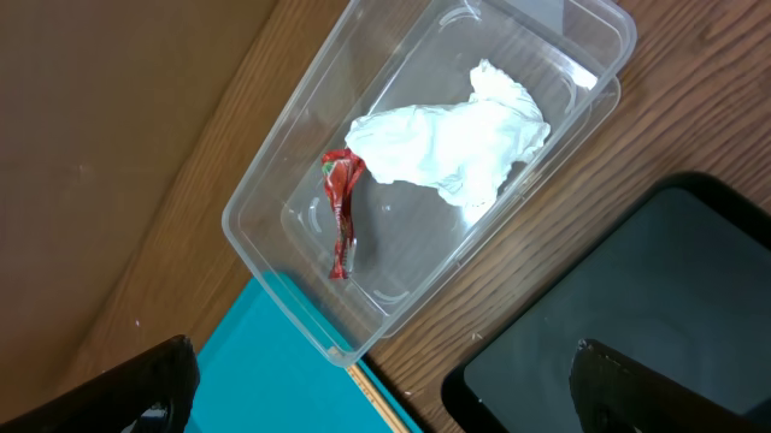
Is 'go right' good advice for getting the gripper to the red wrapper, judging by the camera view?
no
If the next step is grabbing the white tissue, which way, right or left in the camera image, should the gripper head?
right
